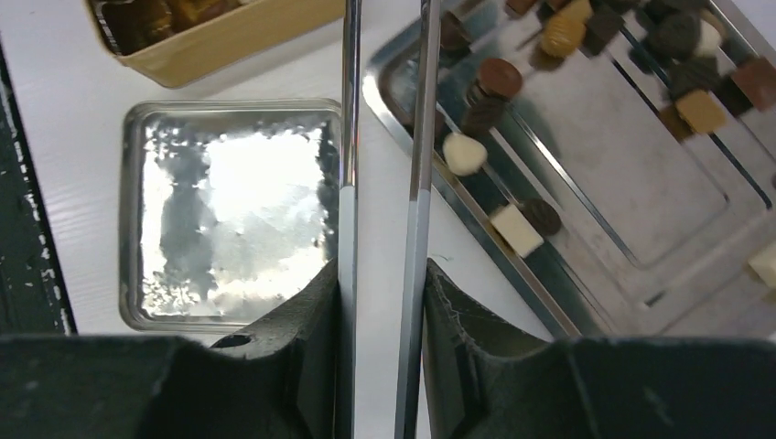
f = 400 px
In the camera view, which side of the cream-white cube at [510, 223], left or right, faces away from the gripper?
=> Right.
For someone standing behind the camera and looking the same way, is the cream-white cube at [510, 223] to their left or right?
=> Right.
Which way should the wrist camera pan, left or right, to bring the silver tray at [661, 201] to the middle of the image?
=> Right.
